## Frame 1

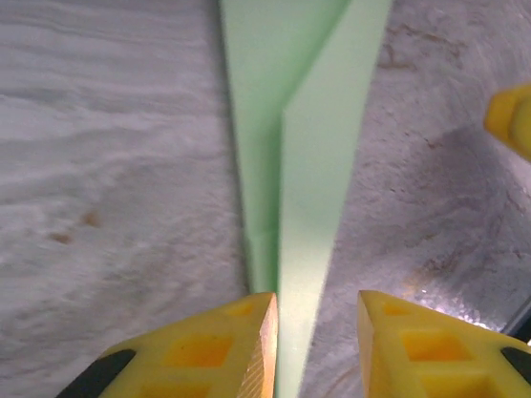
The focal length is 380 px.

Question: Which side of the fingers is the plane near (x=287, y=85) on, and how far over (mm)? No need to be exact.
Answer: Left by 10 mm.

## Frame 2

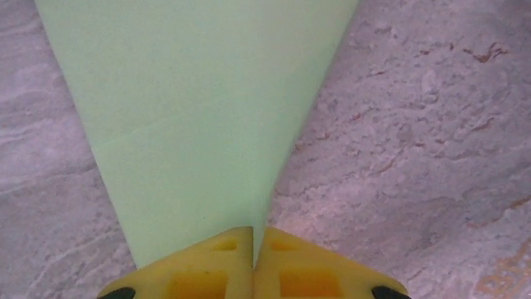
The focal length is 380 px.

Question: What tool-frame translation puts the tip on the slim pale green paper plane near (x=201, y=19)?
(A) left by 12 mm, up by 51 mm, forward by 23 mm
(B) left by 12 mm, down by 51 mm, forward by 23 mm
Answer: (A)

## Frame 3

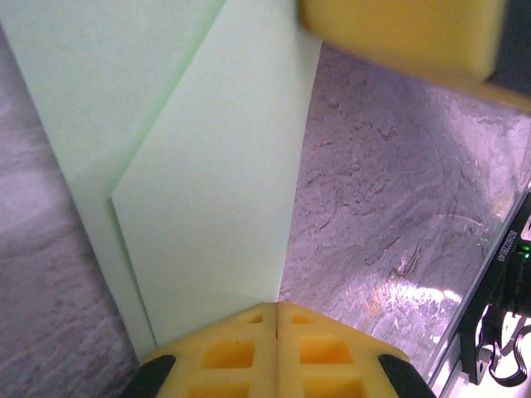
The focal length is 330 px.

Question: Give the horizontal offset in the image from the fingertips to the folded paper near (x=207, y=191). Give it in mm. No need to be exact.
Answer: Left by 15 mm.

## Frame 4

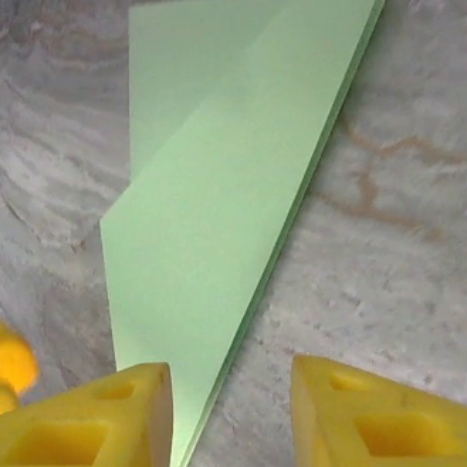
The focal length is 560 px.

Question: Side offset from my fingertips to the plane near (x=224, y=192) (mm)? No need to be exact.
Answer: Left by 1 mm.

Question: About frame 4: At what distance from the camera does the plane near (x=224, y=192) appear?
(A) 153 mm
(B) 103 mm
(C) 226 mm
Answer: (A)

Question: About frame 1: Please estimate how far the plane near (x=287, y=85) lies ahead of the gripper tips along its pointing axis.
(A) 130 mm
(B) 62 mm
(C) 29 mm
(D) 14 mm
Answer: (B)

